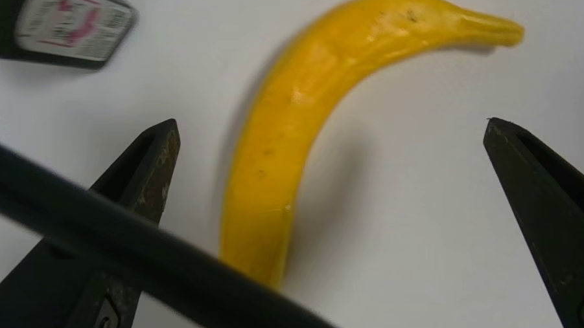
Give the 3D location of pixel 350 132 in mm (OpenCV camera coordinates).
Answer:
(29, -16, 210)

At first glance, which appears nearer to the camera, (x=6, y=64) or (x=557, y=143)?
(x=557, y=143)

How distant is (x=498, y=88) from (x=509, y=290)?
9.8 cm

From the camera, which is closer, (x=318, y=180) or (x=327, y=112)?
(x=327, y=112)

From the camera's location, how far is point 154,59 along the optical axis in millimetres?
229

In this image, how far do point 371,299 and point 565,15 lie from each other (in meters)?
0.164

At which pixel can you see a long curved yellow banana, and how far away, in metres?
(301,102), 0.177 metres

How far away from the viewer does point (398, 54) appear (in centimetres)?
17.5

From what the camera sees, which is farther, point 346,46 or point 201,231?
point 201,231

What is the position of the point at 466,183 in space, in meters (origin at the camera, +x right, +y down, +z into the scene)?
(0.084, 0.009, 0.201)

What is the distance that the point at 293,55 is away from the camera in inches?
6.98

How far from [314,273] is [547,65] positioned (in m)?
0.152

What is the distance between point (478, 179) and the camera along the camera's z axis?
19.9cm

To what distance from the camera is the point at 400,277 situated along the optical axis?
21.4cm

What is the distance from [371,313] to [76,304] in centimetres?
17.9

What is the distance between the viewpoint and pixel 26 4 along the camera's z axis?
0.528ft

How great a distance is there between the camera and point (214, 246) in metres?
0.234

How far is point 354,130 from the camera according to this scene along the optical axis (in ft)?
0.687
